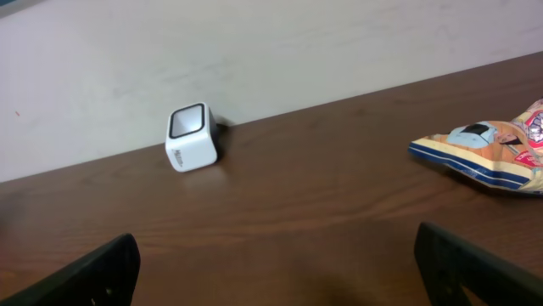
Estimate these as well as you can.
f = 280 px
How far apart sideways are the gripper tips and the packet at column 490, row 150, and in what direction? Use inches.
Right 8.6in.

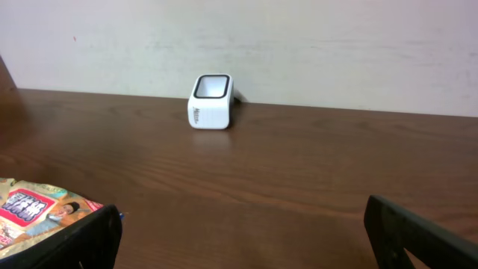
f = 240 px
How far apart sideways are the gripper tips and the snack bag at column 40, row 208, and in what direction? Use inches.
Left 9.5in.

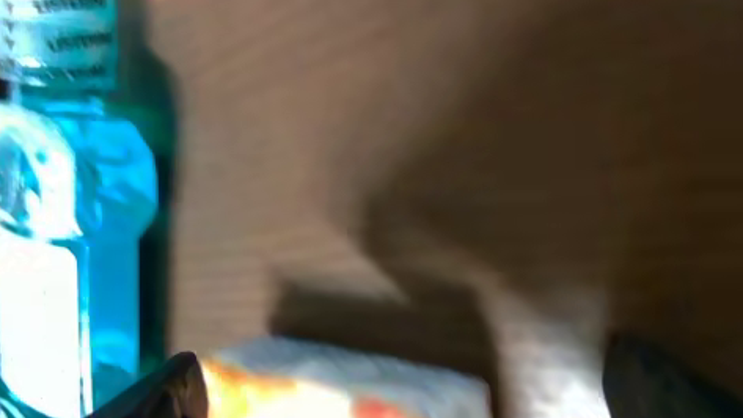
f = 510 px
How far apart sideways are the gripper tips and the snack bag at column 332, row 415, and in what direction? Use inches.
Left 0.5in.

